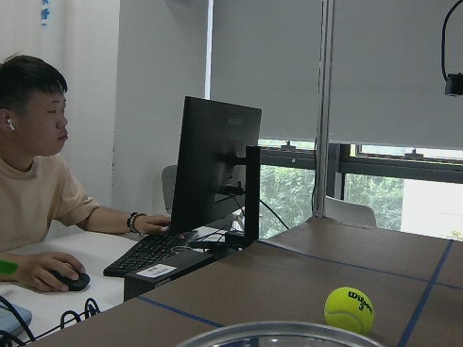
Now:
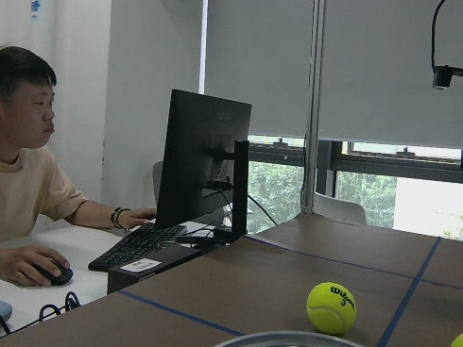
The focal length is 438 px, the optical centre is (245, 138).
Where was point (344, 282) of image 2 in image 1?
[360, 286]
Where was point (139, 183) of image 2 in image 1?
[148, 188]
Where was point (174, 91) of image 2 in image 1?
[187, 98]
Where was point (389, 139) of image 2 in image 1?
[397, 141]
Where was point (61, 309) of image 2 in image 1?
[81, 315]
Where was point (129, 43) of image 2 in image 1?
[138, 50]
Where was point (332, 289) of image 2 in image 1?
[349, 293]
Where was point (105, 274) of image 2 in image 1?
[121, 280]
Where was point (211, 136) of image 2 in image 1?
[223, 141]
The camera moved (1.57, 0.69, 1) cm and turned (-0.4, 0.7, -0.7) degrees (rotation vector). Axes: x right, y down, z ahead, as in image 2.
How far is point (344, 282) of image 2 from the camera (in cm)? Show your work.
In image 1: (360, 286)
Lens distortion: small
Corrected for the turn = (360, 286) rotated by (0.4, -0.7, 0.7) degrees = (352, 284)
Disparity in x = 352 - 344 = 8 px, too small to triangulate
Depth by eye ≈ 80.7 cm
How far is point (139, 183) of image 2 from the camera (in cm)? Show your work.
In image 1: (148, 188)
Lens distortion: small
Corrected for the turn = (148, 188) rotated by (0.4, -0.7, 0.7) degrees = (142, 184)
Disparity in x = 142 - 139 = 3 px, too small to triangulate
Depth by eye ≈ 249.3 cm
